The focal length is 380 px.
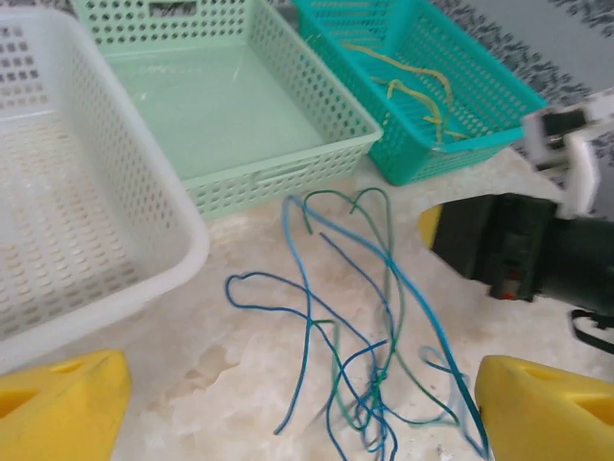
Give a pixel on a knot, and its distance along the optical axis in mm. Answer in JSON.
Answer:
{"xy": [376, 377], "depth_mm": 347}

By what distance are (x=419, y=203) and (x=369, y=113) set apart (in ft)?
0.436

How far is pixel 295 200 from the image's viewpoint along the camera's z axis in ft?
1.474

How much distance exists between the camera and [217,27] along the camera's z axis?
564 mm

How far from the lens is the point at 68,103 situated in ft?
1.361

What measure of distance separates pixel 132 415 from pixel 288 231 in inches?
8.90

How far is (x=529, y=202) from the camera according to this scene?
22.6 cm

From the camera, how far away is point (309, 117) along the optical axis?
1.736 ft

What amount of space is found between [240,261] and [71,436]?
31.3cm

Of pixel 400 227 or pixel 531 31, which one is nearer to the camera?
pixel 400 227

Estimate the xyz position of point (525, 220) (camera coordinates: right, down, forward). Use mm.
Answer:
(135, -8, 225)

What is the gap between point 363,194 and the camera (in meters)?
0.482

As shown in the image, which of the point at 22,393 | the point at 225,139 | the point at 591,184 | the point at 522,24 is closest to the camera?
the point at 22,393

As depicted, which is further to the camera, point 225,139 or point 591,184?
point 225,139

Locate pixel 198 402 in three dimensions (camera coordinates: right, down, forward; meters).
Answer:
(-0.083, 0.136, 0.302)

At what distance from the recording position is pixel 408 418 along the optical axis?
333mm

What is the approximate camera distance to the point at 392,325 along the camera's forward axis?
15.11 inches

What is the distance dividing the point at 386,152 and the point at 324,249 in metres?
0.156
